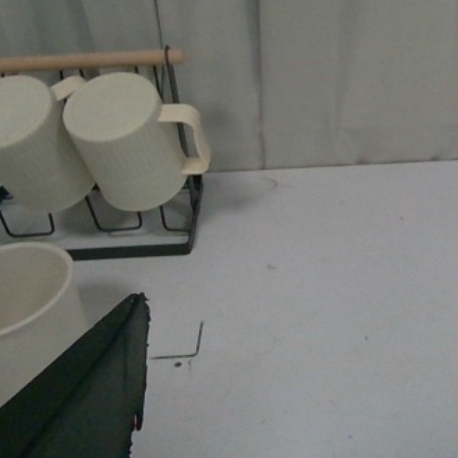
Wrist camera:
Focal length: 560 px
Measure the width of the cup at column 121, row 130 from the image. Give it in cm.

approximately 9.4 cm

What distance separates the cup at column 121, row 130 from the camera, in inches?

approximately 16.5 in

